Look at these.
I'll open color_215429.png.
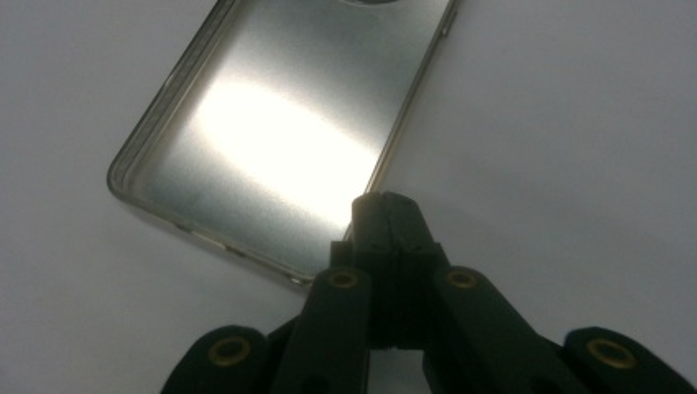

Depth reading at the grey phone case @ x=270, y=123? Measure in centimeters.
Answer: approximately 12.6 centimeters
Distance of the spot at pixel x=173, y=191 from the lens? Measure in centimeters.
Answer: approximately 12.0 centimeters
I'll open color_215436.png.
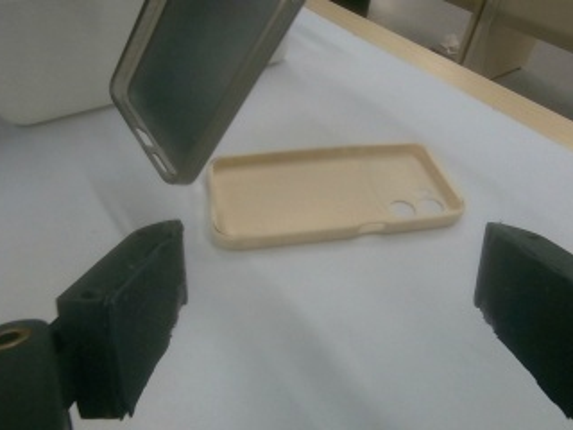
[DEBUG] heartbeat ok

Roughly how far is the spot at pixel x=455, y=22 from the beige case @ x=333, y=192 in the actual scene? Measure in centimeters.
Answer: approximately 250.5 centimeters
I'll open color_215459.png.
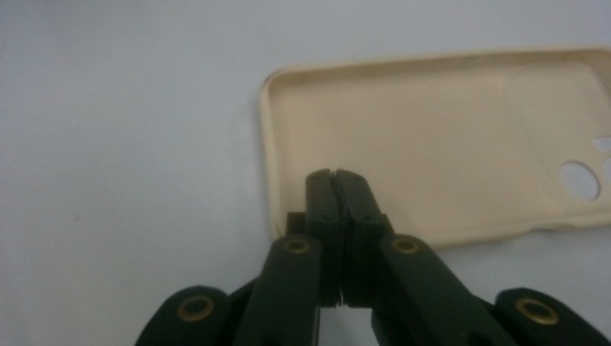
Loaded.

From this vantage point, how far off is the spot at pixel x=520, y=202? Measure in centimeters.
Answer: approximately 12.4 centimeters
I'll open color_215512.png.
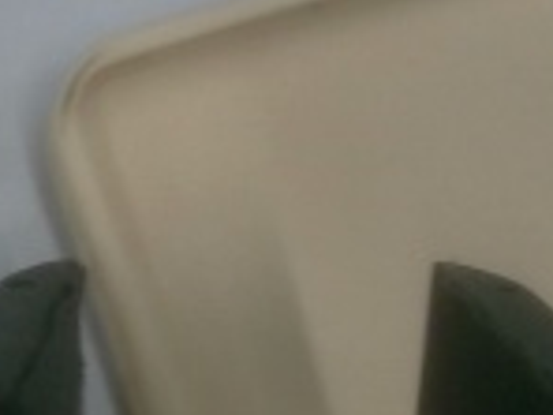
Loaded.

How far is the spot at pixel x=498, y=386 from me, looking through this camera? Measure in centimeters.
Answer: approximately 8.2 centimeters
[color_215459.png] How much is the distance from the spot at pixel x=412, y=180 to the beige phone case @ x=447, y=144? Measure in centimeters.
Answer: approximately 2.4 centimeters
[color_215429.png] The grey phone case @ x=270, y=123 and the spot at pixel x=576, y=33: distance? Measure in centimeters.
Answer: approximately 11.8 centimeters
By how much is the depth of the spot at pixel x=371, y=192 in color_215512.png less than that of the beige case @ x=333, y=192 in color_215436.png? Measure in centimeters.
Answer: 12.9 centimeters
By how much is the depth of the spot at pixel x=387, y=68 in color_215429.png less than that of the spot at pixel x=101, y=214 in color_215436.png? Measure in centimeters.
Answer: 12.0 centimeters
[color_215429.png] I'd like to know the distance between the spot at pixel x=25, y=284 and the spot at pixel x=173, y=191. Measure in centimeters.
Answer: approximately 5.4 centimeters
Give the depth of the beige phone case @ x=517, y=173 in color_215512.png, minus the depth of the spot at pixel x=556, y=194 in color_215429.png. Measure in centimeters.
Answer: 3.8 centimeters
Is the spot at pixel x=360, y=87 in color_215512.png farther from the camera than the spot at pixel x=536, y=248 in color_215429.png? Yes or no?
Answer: yes
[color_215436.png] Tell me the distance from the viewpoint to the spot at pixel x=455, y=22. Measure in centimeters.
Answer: approximately 228.0 centimeters
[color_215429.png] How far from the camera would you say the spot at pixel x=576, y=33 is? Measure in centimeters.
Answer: approximately 13.2 centimeters
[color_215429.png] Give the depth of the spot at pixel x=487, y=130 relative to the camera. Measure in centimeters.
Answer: approximately 12.2 centimeters
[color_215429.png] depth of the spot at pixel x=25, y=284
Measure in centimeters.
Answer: approximately 11.3 centimeters
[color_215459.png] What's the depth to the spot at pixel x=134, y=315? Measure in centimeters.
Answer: approximately 10.6 centimeters
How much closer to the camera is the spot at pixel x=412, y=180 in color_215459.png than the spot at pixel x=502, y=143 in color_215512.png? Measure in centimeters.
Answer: 2.6 centimeters
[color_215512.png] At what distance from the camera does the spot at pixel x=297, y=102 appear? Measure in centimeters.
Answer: approximately 14.1 centimeters
